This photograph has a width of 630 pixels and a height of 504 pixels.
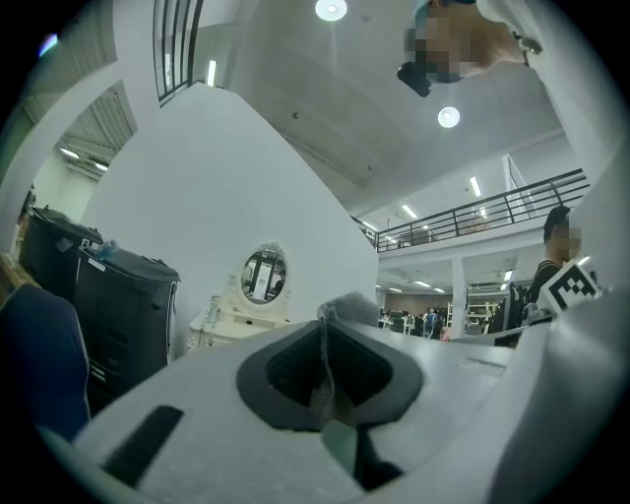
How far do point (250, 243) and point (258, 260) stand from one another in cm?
19.6

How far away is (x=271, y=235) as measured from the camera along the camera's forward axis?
1.57 meters

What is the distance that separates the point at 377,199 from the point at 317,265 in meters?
4.87

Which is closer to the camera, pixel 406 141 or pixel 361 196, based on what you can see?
pixel 406 141

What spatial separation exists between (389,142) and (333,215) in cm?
379.4

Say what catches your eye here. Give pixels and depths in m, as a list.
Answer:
- cloth [352,303]: 0.117 m

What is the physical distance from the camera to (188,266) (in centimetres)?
108.6

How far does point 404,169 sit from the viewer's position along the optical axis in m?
4.31

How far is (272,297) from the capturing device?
4.946 ft

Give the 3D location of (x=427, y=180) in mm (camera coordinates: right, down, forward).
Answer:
(3570, -2270, 3971)

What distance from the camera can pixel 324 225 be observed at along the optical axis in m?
2.00

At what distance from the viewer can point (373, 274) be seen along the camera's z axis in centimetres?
239.6

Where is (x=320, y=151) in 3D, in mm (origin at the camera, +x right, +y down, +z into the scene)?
(70, -3433, 4614)

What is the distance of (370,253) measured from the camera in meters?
2.44

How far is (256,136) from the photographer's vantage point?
1.66m

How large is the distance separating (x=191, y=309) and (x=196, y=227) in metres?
0.75

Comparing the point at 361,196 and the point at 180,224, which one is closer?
the point at 180,224

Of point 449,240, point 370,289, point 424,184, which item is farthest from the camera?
point 424,184
